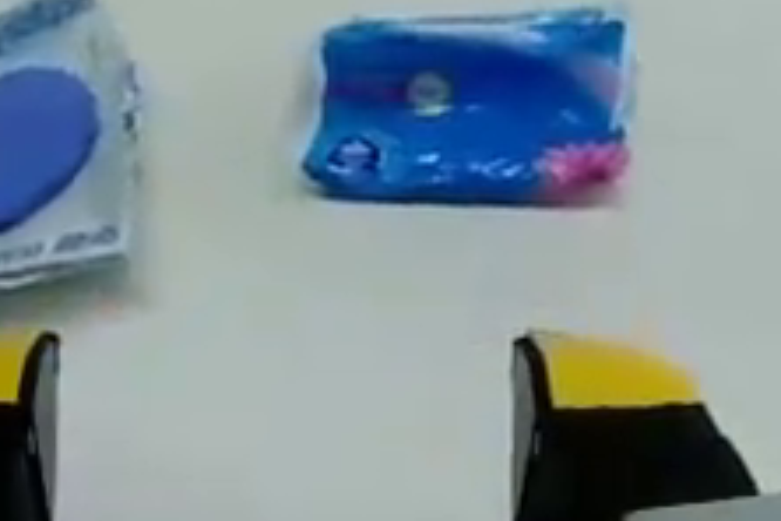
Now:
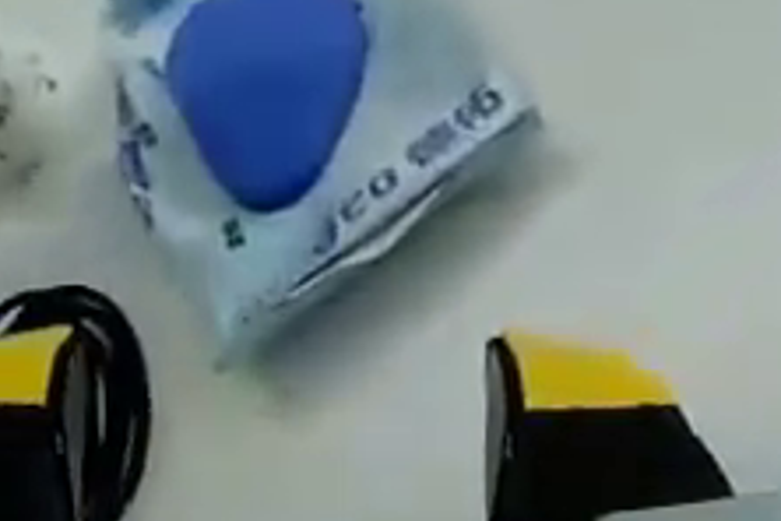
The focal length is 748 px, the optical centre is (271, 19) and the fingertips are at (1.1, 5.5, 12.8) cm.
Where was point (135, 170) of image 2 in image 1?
out of view
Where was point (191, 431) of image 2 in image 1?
out of view
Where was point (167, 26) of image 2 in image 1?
out of view
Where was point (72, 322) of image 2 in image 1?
out of view
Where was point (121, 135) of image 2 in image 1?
out of view
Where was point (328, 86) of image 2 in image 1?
[46, 174]
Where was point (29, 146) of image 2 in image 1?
out of view
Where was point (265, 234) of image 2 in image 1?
out of view
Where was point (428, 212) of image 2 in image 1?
[44, 279]
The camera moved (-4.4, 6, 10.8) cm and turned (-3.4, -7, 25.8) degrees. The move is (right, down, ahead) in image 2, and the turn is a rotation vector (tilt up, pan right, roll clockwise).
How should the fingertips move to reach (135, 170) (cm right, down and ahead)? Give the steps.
Same point in image 1: out of view, so can't triangulate
Estimated depth: about 27.9 cm
Right of the camera: about -5.2 cm
Down from the camera: about 5.8 cm
Offset = (right, down, depth) - fingertips = (-5.2, 5.8, 27.9) - (1.1, 5.5, 12.8) = (-6.3, 0.3, 15.1) cm
Between the fingers? no
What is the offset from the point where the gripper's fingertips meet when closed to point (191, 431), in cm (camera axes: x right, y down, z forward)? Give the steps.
Same point in image 1: out of view, so can't triangulate
Estimated depth: about 19.5 cm
Right of the camera: about -2.3 cm
Down from the camera: about 12.1 cm
Offset = (right, down, depth) - fingertips = (-2.3, 12.1, 19.5) - (1.1, 5.5, 12.8) = (-3.4, 6.6, 6.7) cm
Between the fingers? no
